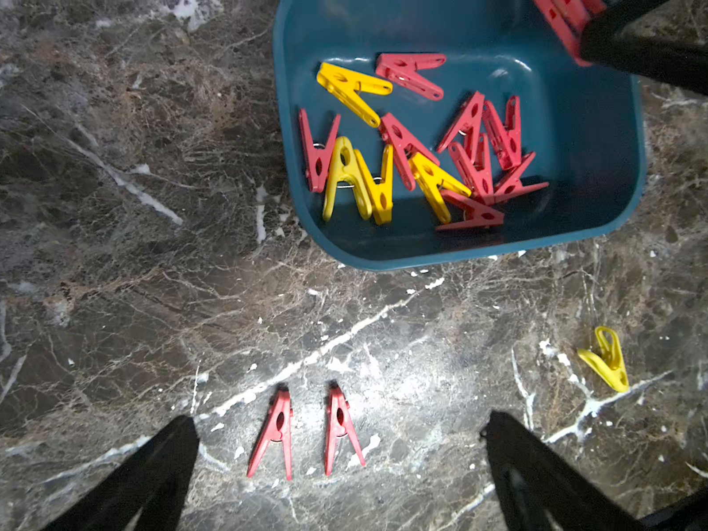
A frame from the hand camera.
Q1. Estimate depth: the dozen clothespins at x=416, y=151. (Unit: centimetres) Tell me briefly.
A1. The depth is 23.0 centimetres.

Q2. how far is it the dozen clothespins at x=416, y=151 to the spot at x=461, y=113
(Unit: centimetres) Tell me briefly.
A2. Approximately 5.3 centimetres.

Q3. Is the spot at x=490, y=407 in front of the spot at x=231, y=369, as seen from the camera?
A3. No.

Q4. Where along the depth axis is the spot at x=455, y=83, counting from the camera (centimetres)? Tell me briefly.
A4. Its depth is about 24.8 centimetres.

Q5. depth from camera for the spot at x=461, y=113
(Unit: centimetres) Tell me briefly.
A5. That's 24.3 centimetres.

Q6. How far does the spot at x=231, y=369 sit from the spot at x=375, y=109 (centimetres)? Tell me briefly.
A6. They're about 21.1 centimetres apart.

